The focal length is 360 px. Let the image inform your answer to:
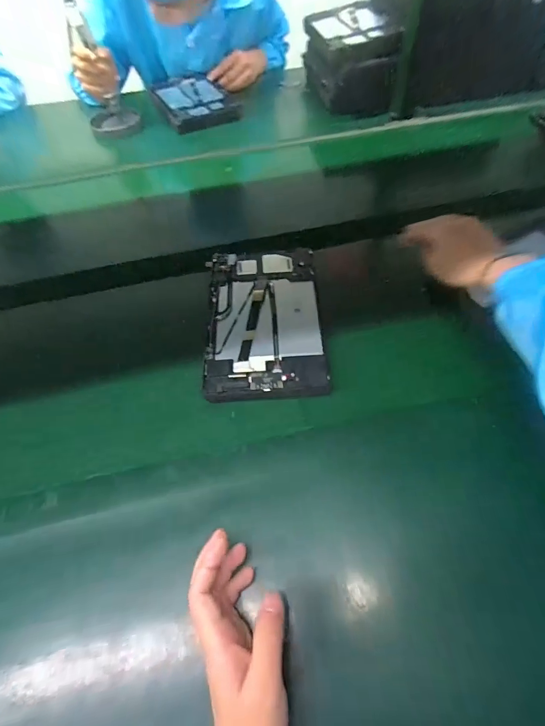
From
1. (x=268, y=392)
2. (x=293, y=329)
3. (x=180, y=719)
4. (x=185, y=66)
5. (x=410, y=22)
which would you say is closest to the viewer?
(x=180, y=719)

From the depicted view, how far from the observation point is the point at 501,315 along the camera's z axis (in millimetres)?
359

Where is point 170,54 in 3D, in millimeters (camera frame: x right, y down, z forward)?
(-250, -757, 895)

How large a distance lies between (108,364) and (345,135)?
73.8cm

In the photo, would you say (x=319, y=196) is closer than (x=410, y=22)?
No

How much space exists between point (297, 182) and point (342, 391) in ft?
2.24

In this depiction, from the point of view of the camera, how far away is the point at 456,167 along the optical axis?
840mm

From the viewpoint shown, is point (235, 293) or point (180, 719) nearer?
point (180, 719)

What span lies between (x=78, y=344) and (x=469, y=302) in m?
0.64

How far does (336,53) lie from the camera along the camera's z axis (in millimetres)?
753

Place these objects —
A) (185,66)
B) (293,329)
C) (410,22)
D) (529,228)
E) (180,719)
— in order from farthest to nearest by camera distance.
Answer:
(185,66) → (529,228) → (410,22) → (293,329) → (180,719)

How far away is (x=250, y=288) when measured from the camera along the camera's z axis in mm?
511

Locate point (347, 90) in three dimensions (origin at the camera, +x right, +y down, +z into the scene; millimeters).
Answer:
(162, -590, 788)

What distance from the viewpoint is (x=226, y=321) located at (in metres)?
0.48

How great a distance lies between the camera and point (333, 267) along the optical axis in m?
0.55

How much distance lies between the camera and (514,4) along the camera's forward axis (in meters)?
0.75

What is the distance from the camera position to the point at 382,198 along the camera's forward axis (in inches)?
36.74

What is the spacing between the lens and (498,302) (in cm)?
35.8

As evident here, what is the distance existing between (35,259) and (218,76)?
2.460 ft

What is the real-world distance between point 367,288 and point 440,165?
1.768ft

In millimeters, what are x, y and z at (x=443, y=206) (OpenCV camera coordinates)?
(420, -384, 894)

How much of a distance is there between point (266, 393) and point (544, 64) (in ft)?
3.41
